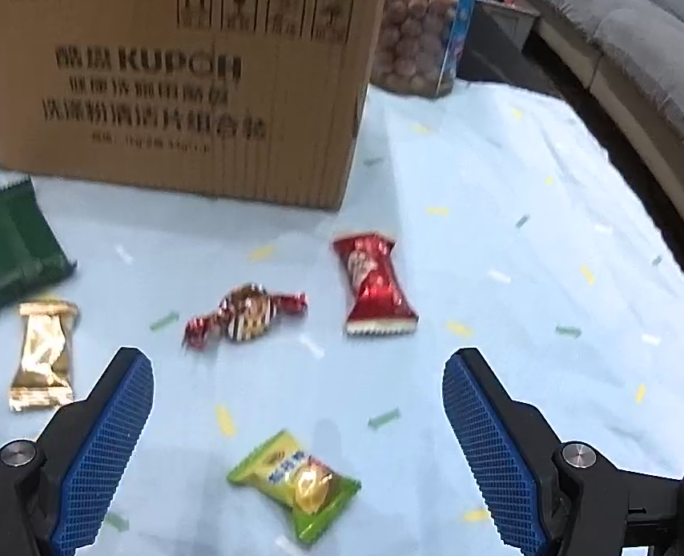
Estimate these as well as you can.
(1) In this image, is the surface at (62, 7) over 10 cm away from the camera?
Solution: yes
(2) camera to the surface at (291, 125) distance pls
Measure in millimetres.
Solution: Depth: 246 mm.
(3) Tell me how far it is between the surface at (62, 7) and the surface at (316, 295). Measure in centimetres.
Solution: The distance is about 20 cm.
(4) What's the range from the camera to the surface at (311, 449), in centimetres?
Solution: 20 cm or so.
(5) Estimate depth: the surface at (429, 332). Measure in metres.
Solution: I'd say 0.24 m.
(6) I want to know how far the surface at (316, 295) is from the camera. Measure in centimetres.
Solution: Close to 25 cm.
